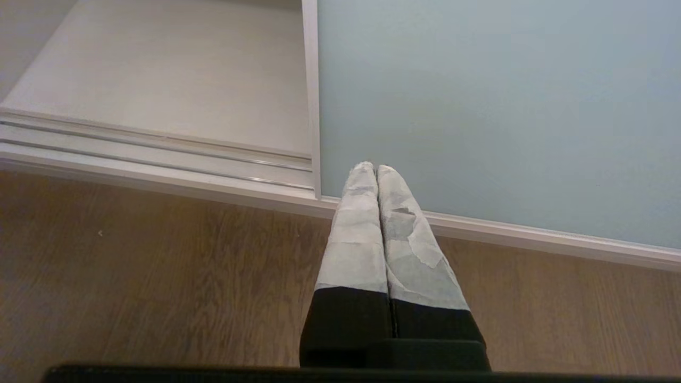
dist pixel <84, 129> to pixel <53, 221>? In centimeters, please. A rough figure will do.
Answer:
21
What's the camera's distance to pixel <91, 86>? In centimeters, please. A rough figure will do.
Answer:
79
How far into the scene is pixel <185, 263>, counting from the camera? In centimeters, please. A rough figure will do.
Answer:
72
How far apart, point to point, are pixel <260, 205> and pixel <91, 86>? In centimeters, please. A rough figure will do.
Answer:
49
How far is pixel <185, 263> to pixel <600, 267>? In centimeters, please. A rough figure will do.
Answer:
92
